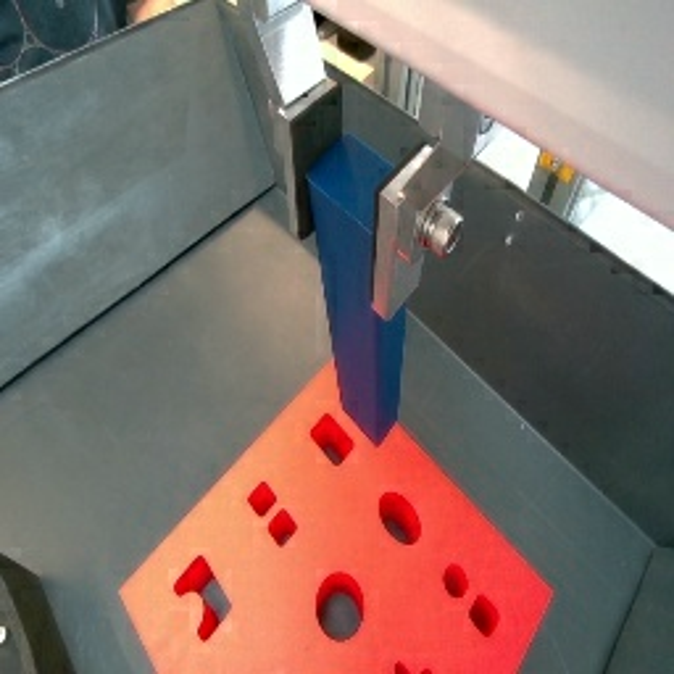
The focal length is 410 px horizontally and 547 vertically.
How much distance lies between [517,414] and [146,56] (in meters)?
0.544

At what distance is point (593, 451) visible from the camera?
378mm

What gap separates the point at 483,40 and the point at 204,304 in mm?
459

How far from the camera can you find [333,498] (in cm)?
33.4

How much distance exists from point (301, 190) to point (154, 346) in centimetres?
37.8

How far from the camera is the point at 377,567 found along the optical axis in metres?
0.309

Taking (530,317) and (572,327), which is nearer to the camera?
(572,327)

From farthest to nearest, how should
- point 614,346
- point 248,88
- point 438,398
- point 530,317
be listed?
point 248,88 → point 438,398 → point 530,317 → point 614,346

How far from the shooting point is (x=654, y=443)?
334 mm

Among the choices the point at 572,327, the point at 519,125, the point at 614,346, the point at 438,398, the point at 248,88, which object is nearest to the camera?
the point at 519,125

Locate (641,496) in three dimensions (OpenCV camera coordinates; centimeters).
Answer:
(27.5, 10.6, 35.8)

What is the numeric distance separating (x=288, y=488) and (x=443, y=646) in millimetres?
143

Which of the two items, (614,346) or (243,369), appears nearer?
(614,346)

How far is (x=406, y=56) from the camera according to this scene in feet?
0.267

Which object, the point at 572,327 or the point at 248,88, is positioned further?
the point at 248,88

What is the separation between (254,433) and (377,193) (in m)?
0.332

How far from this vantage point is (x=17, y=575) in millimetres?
318

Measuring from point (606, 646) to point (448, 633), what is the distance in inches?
5.82

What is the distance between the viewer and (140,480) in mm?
392

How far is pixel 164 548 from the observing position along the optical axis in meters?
0.316

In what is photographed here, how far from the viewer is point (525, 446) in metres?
0.409

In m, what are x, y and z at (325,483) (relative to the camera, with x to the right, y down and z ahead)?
(-0.004, 0.091, 0.341)

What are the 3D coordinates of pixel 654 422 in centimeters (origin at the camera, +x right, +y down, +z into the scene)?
(26.2, 5.2, 32.8)
